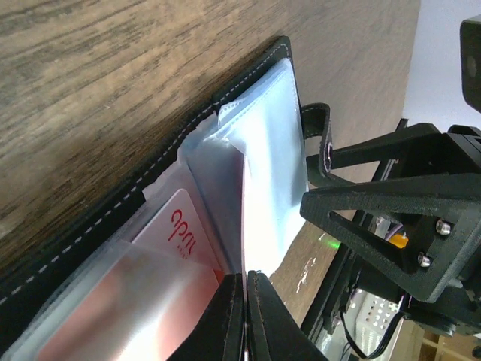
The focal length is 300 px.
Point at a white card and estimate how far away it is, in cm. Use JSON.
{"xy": [174, 232], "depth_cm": 9.2}
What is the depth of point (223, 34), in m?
0.103
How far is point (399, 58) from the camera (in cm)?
36.9
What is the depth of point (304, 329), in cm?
32.2
